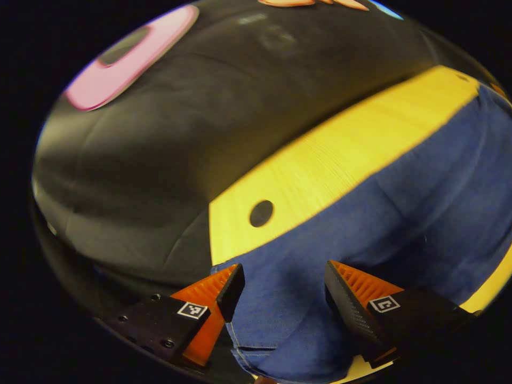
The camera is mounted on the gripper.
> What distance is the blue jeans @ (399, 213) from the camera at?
155 mm
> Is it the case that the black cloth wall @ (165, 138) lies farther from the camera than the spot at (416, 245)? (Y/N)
Y
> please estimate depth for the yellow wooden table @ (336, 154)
284 mm
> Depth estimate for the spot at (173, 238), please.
459 mm
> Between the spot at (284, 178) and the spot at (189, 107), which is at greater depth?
the spot at (284, 178)
